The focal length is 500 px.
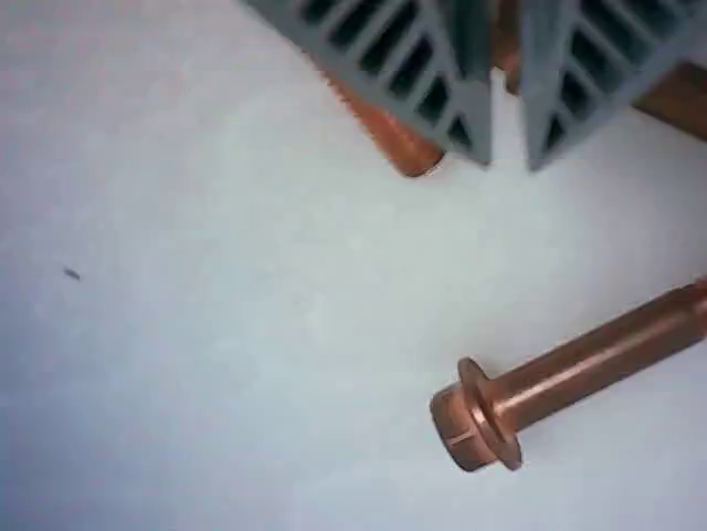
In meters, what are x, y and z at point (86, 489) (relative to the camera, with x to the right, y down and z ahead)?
(-0.076, 0.068, 0.150)

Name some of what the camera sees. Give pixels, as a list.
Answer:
- copper bolt [403,145]

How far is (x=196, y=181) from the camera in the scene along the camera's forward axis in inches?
7.35

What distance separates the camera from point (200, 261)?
6.98 inches

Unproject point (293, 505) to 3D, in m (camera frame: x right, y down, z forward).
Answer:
(-0.014, 0.073, 0.151)

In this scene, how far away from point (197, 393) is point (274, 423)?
27mm

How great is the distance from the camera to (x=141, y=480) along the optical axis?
152 mm

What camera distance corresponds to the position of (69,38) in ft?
0.682

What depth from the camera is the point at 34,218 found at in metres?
0.180

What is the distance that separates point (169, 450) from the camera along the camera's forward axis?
155 millimetres

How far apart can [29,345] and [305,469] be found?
0.098m

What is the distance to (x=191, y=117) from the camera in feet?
0.641

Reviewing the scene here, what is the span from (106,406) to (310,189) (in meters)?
0.100

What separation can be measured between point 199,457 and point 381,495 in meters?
0.057

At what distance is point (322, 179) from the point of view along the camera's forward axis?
19.1cm
